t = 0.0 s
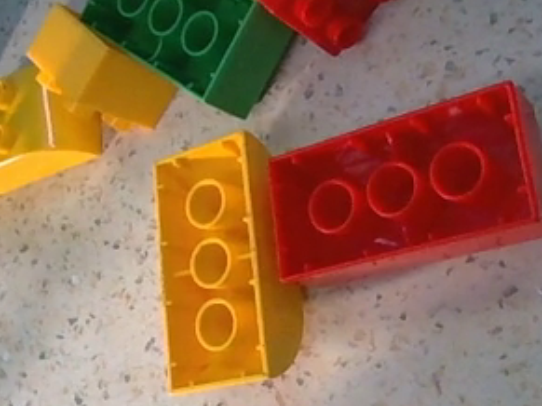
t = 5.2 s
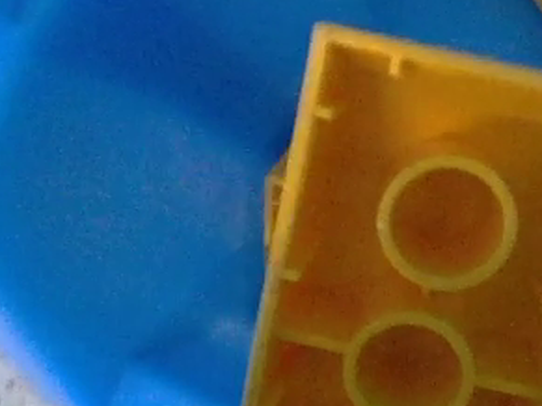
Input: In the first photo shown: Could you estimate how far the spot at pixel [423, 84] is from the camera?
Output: 18.9cm
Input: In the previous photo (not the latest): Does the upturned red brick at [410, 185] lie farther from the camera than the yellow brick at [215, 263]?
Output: no
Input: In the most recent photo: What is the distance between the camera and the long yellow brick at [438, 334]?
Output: 7.8cm
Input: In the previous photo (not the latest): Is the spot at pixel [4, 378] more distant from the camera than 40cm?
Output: no
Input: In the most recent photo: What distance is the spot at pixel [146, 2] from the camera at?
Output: 10.2cm
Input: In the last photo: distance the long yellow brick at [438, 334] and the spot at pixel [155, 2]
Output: 5.9cm
